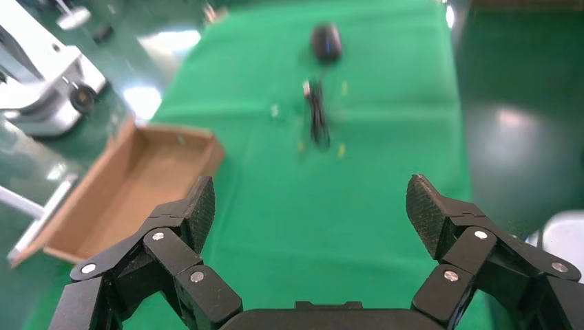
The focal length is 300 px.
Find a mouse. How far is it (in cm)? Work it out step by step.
Location: (325, 38)
Opposite edges: (312, 46), (340, 40)
Size in pixels = √((340 − 312)² + (46 − 40)²) = 29 px
True size ≈ 6.0 cm
Depth = focal length × true size ÷ size in pixels = 300 × 6.0 ÷ 29 = 62.1 cm
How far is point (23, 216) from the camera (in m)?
1.349
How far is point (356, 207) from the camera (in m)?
0.425
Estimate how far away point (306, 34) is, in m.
0.721
